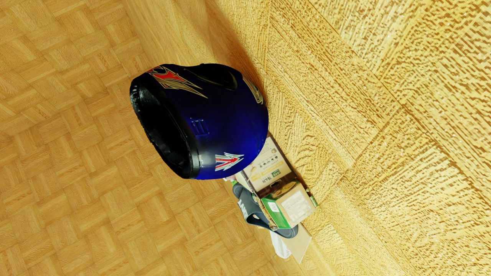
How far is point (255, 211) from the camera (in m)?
1.099
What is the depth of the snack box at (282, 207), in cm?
86.4
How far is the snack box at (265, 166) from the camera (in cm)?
87.5
